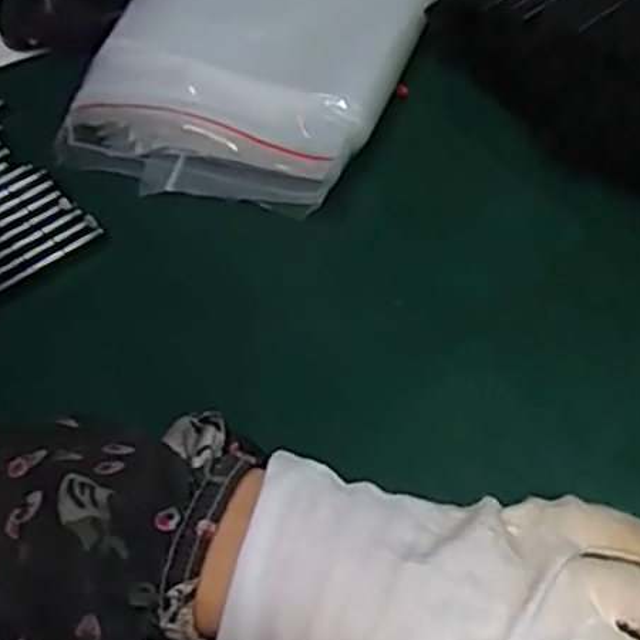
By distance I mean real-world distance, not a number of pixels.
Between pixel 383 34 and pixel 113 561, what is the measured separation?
27.9 centimetres

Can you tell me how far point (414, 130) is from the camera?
15.54 inches

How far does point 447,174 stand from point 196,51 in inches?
4.79

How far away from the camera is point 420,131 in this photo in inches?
15.48

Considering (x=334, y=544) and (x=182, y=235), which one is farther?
(x=182, y=235)

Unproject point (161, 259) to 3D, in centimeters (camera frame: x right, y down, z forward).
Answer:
(-6.6, -2.6, 37.7)

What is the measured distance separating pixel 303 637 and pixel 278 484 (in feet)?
0.14

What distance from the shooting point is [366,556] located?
0.23 m

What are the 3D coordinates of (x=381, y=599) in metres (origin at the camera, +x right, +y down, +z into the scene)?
(0.017, 0.074, 0.219)

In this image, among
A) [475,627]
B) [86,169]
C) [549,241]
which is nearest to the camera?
[475,627]

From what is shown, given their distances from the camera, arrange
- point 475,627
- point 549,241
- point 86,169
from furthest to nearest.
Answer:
point 86,169 → point 549,241 → point 475,627

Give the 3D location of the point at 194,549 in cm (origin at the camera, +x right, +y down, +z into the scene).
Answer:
(-3.1, 6.0, 22.4)

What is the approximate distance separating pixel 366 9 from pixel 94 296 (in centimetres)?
18.5

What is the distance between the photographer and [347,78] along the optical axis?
0.38 m

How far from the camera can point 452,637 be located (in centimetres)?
21.4

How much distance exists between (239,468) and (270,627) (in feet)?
0.16

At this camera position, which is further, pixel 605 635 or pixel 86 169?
pixel 86 169

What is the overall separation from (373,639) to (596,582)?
0.228 ft

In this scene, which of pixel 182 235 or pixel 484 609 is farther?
pixel 182 235

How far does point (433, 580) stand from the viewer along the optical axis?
225 millimetres

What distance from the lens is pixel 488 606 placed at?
0.726 feet

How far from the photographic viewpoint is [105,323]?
14.83 inches

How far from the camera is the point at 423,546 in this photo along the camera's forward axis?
235 millimetres
